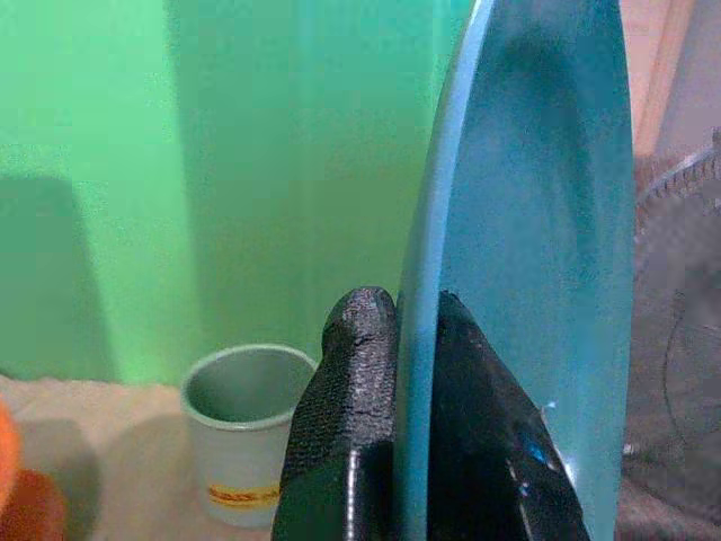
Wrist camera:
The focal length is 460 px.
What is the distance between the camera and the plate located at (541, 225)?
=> About 16.5 cm.
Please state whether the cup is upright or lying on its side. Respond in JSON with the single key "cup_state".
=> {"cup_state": "upright"}
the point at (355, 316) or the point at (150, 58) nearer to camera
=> The point at (355, 316).
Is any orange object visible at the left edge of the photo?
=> Yes, there is.
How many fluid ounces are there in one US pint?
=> There are 16 US fluid ounces in one US pint.
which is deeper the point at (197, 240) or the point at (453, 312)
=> The point at (197, 240).
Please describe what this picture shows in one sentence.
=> A dark gripper holds a blue plate on edge, with a pale cup standing on a beige surface in front of a green background, orange shapes at the left edge and a greyish rounded object at the right.
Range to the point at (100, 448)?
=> About 31.8 cm.
